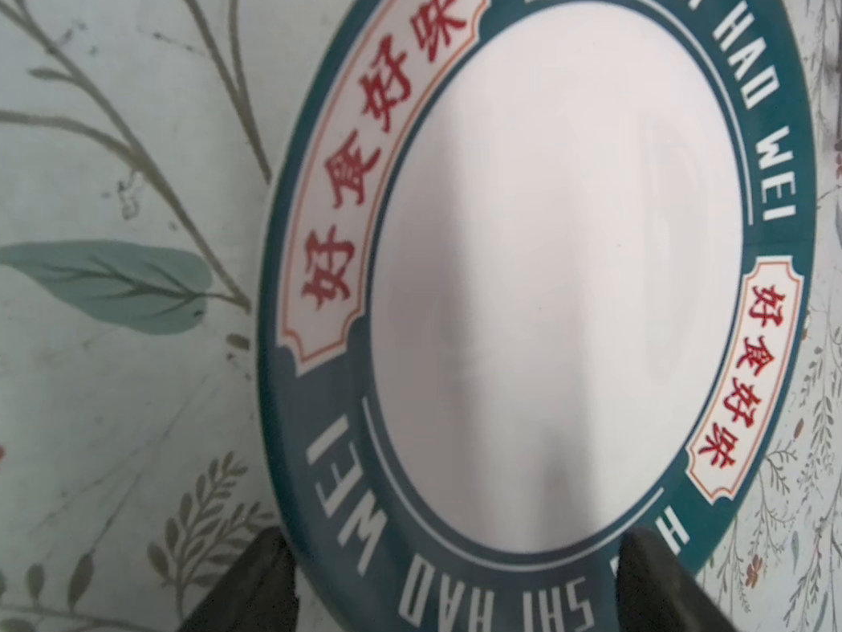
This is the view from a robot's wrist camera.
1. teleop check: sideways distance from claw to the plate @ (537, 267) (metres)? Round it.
Estimate: 0.02m right.
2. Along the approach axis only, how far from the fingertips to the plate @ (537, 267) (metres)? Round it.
About 0.06m.
